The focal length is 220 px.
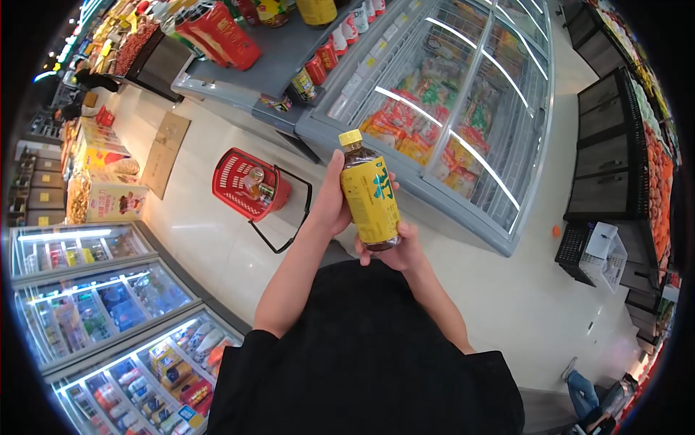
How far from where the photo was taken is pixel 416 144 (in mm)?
961

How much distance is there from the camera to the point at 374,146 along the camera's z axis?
0.601 metres

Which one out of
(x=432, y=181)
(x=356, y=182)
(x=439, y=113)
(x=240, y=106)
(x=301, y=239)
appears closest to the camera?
(x=356, y=182)

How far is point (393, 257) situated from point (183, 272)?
1.994m

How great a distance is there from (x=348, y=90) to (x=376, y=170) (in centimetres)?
47.0

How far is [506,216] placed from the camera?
613 mm

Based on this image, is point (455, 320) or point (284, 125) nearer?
point (455, 320)

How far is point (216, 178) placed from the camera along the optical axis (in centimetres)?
119.1

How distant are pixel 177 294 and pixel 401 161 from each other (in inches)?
77.65

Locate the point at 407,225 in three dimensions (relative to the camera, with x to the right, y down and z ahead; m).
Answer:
(0.084, 0.006, 0.304)

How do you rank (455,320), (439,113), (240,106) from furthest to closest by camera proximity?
(439,113) > (240,106) > (455,320)

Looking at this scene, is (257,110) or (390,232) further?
(257,110)

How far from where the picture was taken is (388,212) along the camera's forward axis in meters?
0.298

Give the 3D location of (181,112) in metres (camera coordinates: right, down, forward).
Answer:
(-1.700, -1.113, 1.610)

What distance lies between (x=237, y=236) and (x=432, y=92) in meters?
1.718

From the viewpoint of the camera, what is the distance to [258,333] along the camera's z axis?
0.292m

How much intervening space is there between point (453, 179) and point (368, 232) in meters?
0.850

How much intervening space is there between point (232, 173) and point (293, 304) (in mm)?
1254

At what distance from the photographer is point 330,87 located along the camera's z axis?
0.575 m

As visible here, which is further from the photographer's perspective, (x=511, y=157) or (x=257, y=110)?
(x=511, y=157)

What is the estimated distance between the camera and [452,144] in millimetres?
1021

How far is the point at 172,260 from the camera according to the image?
1588 mm

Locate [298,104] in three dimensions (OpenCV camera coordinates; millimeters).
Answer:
(-142, -346, 587)
